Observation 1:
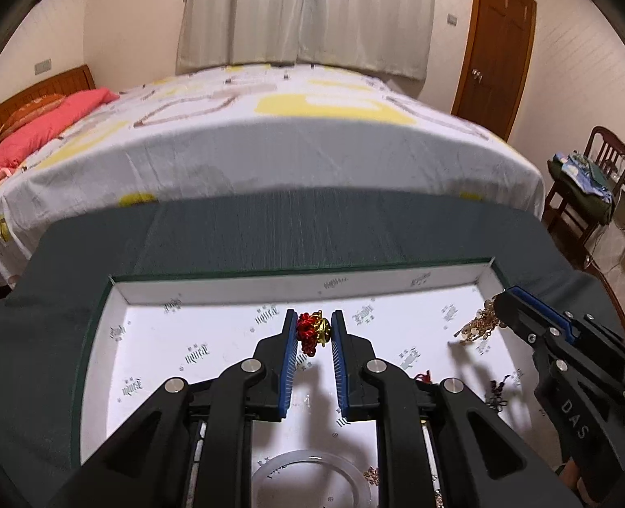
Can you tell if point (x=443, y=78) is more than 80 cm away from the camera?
yes
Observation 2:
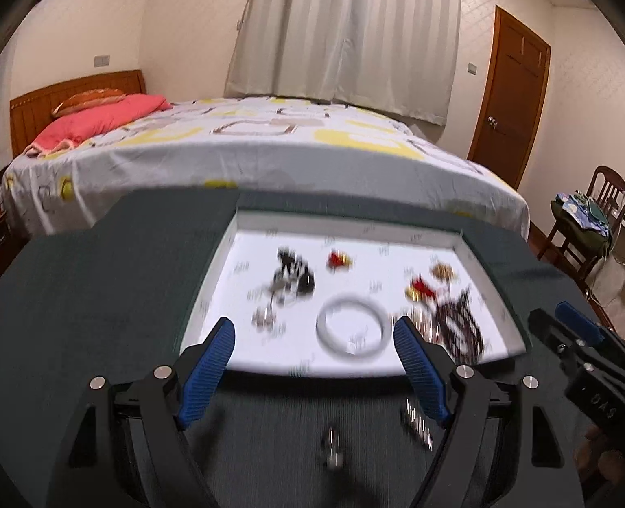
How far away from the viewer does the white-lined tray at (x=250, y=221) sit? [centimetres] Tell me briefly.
31.9 cm.
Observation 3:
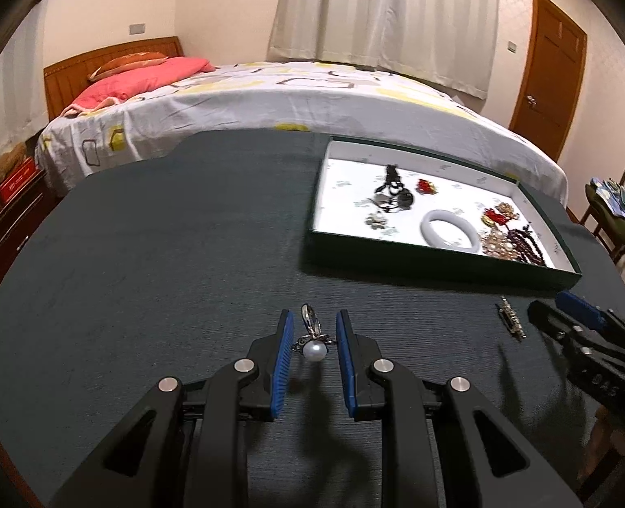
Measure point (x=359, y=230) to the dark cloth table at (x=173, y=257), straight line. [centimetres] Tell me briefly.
17.3 cm or so.
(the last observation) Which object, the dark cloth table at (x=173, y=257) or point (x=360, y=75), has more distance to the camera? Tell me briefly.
Point (x=360, y=75) is more distant.
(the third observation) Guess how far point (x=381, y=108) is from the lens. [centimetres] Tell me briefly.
I'd estimate 46.7 cm.
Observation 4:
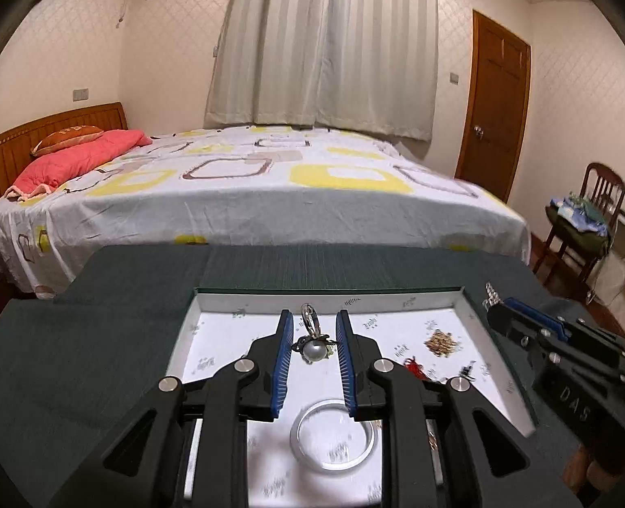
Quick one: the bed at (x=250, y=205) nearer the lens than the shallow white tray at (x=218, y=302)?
no
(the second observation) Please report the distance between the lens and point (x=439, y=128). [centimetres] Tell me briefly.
Around 169.9 cm.
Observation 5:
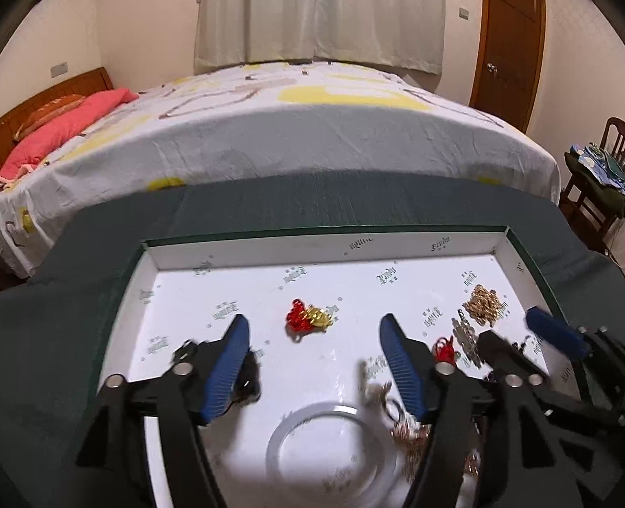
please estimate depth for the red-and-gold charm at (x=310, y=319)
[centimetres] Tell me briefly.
About 15.5 cm.
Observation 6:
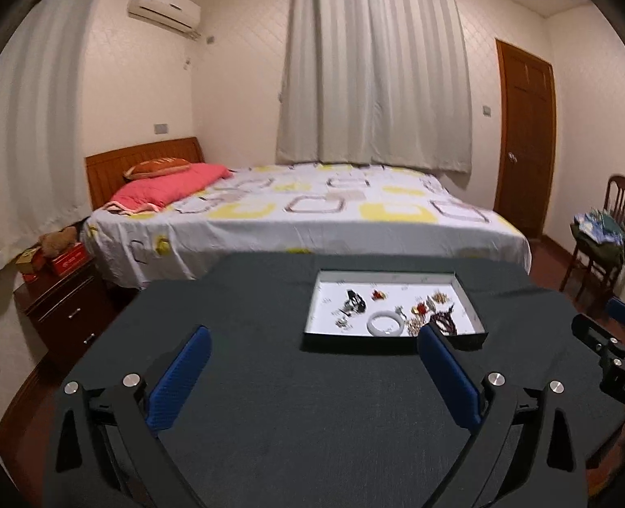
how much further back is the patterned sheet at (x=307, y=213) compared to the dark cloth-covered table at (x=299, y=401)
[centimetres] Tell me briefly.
55.5 cm.
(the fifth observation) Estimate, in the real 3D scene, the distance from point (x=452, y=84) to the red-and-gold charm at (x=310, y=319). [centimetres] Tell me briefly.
Estimated: 212.9 cm.
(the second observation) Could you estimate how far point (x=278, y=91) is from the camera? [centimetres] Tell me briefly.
Estimated at 150.7 cm.
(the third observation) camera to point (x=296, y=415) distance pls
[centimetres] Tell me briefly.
Around 12.1 cm.
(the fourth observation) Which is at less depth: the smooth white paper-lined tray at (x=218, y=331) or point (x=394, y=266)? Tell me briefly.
Going with the smooth white paper-lined tray at (x=218, y=331).
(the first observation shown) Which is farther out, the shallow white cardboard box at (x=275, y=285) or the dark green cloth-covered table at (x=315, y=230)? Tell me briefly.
The dark green cloth-covered table is the farther one.
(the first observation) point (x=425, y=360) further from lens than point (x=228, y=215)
no
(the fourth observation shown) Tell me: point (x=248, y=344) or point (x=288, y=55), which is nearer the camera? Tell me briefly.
Point (x=248, y=344).
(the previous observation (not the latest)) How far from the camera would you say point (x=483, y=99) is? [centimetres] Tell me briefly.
That's 142.6 cm.
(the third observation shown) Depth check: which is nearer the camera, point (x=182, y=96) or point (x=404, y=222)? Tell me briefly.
The closer one is point (x=404, y=222).
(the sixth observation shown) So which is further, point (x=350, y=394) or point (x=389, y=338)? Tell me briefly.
Point (x=389, y=338), I'd say.
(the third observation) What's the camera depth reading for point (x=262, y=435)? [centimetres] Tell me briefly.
It's 11.1 cm away.
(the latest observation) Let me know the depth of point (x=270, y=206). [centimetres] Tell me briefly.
About 97.2 cm.
